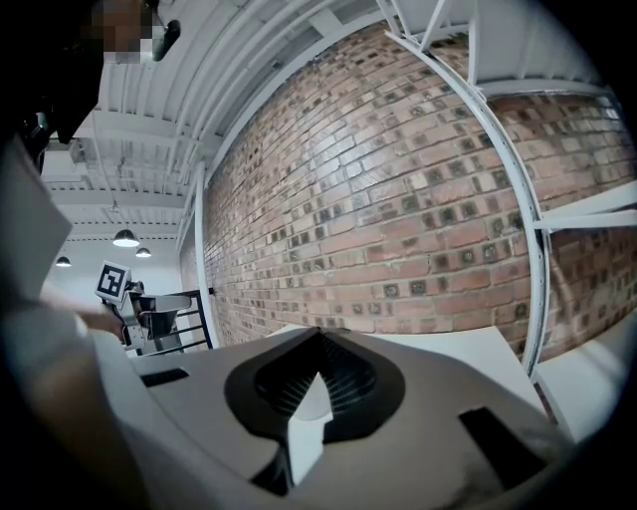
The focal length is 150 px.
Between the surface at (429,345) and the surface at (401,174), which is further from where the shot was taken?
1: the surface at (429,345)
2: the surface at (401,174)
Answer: 2
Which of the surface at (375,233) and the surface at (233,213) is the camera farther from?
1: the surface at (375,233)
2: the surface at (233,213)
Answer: 2
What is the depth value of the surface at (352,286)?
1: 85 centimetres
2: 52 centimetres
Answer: 2
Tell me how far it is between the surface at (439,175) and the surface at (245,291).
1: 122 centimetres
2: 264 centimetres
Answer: 1
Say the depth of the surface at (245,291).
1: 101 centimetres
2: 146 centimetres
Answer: 1
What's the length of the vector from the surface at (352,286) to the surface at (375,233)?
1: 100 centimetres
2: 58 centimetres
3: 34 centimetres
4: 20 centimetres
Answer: 4
